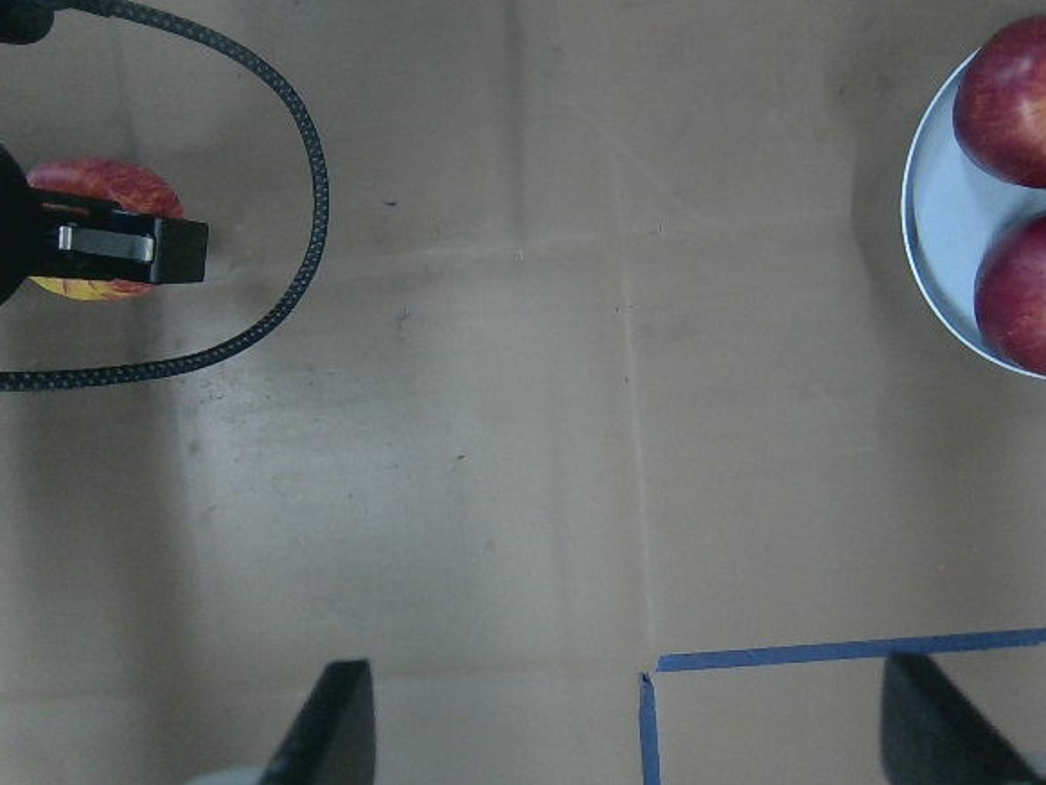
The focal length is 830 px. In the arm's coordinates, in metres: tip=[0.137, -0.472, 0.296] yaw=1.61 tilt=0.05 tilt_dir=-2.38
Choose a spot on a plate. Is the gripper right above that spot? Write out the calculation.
Plate: at (958, 209)
Where the gripper would land: (604, 444)
Error right in the picture ≈ 0.184 m
Error up in the picture ≈ 0.120 m
Picture right, in the arm's axes = (cos(yaw), sin(yaw)) = (cos(1.61), sin(1.61)) = (-0.039, 0.999)
Picture up, in the arm's axes = (-sin(yaw), cos(yaw)) = (-0.999, -0.039)
Move = error right * picture right + error up * picture up = 0.184 * (-0.039, 0.999) + 0.120 * (-0.999, -0.039) = (-0.127, 0.179) m
New position = tip + move = (0.137, -0.472) + (-0.127, 0.179) = (0.010, -0.293) m
Distance to move = sqrt((-0.127)^2 + 0.179^2) = 0.219 m
Lined up (within 0.02 m)? 0.219 >= 0.02, so no
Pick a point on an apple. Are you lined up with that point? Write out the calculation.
Apple: at (1043, 110)
Where the gripper would land: (604, 444)
Error right in the picture ≈ 0.192 m
Error up in the picture ≈ 0.154 m
Picture right, in the arm's axes = (cos(yaw), sin(yaw)) = (cos(1.61), sin(1.61)) = (-0.039, 0.999)
Picture up, in the arm's axes = (-sin(yaw), cos(yaw)) = (-0.999, -0.039)
Move = error right * picture right + error up * picture up = 0.192 * (-0.039, 0.999) + 0.154 * (-0.999, -0.039) = (-0.161, 0.186) m
New position = tip + move = (0.137, -0.472) + (-0.161, 0.186) = (-0.024, -0.286) m
Distance to move = sqrt((-0.161)^2 + 0.186^2) = 0.246 m
Lined up (within 0.02 m)? 0.246 >= 0.02, so no
